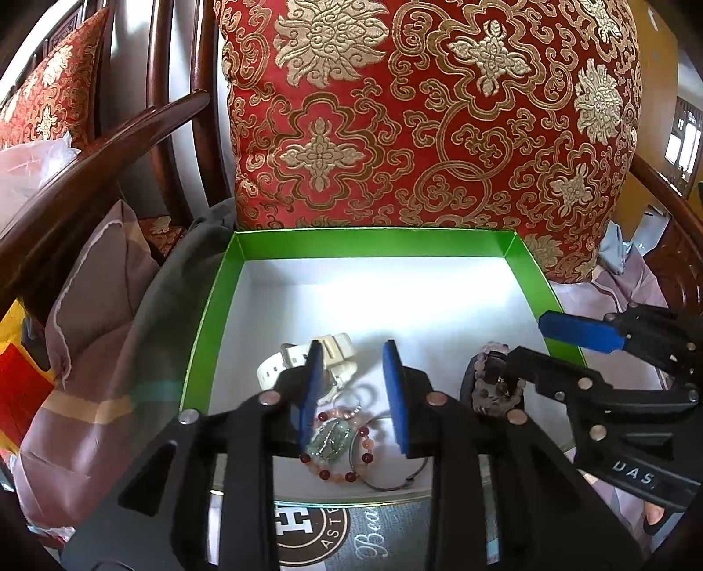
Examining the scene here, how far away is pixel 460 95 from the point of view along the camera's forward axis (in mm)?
140

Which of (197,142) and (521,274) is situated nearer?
(521,274)

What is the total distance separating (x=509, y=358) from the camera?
0.152m

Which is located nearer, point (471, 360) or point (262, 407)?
point (262, 407)

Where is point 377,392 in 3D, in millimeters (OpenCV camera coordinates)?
(21, 92, 207)

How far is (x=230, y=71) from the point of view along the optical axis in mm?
148

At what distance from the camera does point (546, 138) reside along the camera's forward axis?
0.150m

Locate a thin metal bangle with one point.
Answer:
(387, 466)

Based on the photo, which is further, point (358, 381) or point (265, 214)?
point (265, 214)

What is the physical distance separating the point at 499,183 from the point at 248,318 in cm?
25.5

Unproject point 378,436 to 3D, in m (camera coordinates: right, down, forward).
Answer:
(0.020, 0.120, 0.181)

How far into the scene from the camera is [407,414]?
0.075 m

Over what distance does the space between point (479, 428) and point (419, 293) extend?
0.693 ft

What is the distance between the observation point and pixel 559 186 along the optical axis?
0.579 feet

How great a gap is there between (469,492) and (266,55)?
233mm

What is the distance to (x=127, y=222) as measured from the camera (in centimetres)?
15.2

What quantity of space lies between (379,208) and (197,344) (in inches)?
6.73

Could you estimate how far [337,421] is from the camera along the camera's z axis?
0.177 meters
